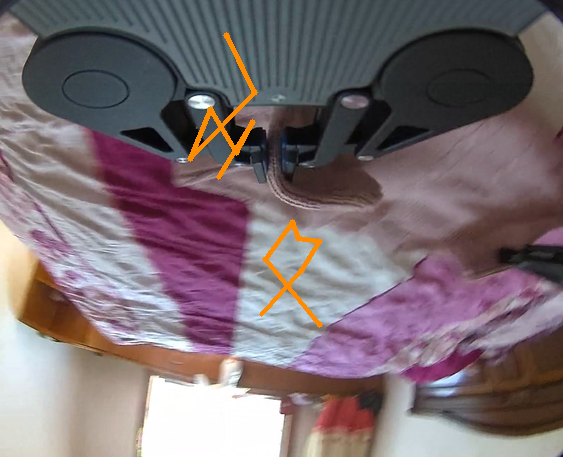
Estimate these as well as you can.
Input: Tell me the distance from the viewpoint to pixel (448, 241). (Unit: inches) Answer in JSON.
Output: {"value_in": 11.8}
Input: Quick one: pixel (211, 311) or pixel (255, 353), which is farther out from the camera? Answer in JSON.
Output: {"value": "pixel (255, 353)"}
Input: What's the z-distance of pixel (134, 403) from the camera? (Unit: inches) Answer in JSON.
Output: {"value_in": 79.1}
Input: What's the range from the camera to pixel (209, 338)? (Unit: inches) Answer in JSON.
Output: {"value_in": 36.2}
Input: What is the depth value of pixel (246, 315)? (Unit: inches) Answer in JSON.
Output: {"value_in": 28.8}
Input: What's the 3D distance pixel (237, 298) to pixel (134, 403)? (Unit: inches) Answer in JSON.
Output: {"value_in": 98.6}
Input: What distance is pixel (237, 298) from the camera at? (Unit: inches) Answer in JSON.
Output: {"value_in": 24.0}
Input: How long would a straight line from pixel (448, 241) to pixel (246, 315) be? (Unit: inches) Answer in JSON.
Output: {"value_in": 22.8}
